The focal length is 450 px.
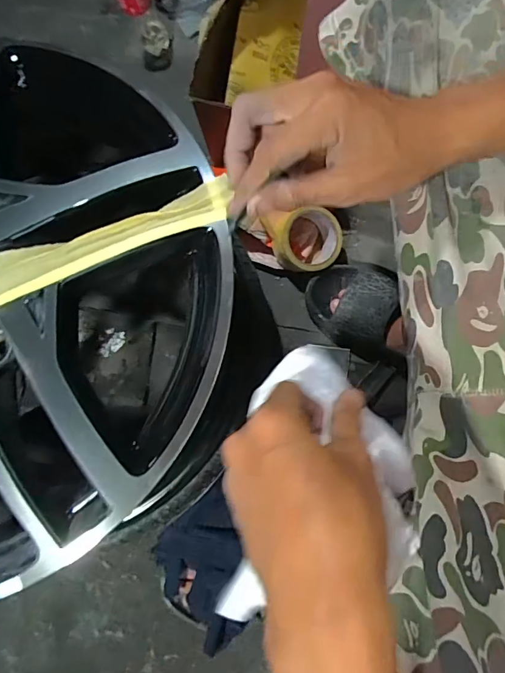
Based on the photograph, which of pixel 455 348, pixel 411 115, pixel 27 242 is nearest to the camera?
pixel 411 115

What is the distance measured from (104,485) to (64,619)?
47.0 cm

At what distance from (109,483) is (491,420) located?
28.0 cm

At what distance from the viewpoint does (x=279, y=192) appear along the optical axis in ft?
0.958

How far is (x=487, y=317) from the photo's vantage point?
0.335 m

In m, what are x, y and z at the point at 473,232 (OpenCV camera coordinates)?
(0.168, -0.079, 0.337)

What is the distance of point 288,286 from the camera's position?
721mm

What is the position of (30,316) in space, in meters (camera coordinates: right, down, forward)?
(-0.180, -0.016, 0.369)

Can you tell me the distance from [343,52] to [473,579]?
0.444 metres

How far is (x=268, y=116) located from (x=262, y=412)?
0.191 m

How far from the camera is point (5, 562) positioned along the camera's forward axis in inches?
13.37

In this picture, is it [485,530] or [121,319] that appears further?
[121,319]

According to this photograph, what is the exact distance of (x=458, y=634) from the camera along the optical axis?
256 mm

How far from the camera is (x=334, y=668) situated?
0.518ft

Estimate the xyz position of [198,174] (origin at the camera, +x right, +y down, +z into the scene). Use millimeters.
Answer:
(-46, -140, 386)

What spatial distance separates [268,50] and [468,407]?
24.33 inches

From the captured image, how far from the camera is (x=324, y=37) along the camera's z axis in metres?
0.422

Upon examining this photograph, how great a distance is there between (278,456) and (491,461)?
7.56 inches

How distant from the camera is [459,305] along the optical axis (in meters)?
0.341

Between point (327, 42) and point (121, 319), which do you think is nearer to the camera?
point (327, 42)

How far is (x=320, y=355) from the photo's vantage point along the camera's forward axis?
371 millimetres

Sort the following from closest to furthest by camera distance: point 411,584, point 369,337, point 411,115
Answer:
1. point 411,115
2. point 411,584
3. point 369,337

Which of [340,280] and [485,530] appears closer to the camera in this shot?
[485,530]
